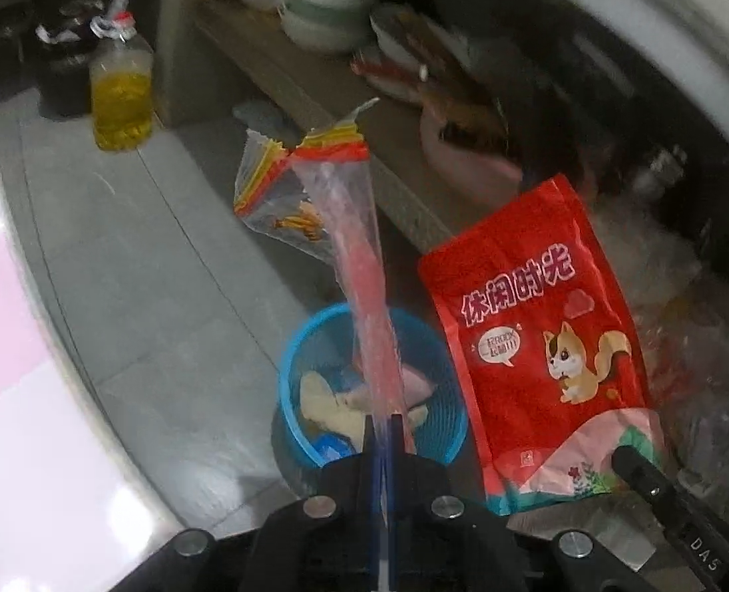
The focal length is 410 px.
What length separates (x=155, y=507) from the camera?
144mm

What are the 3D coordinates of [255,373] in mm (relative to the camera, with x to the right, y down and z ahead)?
(-189, 132, 683)

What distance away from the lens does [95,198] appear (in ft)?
2.501

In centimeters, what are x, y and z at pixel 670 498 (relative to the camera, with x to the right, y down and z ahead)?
(15.9, 10.3, 14.8)

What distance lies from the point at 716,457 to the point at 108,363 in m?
0.929

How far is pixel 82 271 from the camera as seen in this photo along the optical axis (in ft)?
2.189

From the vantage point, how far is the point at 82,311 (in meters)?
0.628

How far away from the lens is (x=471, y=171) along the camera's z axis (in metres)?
0.463

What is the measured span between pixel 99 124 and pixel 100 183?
172 mm

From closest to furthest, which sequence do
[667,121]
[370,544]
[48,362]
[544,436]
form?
[370,544]
[48,362]
[544,436]
[667,121]

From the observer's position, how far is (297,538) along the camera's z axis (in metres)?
0.066

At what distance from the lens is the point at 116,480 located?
14.3 centimetres

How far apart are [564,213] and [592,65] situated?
46.6 centimetres

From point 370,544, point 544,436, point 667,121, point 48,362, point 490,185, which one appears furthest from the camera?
point 667,121

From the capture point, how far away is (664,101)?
498 millimetres

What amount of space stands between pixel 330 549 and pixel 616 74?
71.4cm

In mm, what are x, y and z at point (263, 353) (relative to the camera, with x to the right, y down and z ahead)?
(-181, 100, 708)

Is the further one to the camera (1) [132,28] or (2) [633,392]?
(1) [132,28]

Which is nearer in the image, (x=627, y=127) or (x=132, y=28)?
(x=627, y=127)

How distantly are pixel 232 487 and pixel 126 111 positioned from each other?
0.863m

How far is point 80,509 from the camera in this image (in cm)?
12.9

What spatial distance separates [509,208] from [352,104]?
1.269 feet

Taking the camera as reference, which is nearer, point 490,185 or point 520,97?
point 490,185
